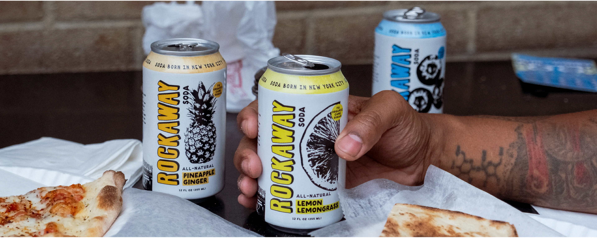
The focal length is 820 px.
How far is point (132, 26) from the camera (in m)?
1.014
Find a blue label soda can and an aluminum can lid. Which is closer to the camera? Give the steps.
Blue label soda can: pixel (410, 57), depth ≈ 75.2 cm
Aluminum can lid: pixel (304, 70), depth ≈ 55.9 cm
Depths: 55.9 < 75.2
Closer to the camera: aluminum can lid
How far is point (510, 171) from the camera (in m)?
0.697
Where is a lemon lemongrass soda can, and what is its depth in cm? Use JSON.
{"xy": [301, 143], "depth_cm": 56.8}
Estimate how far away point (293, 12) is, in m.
1.051
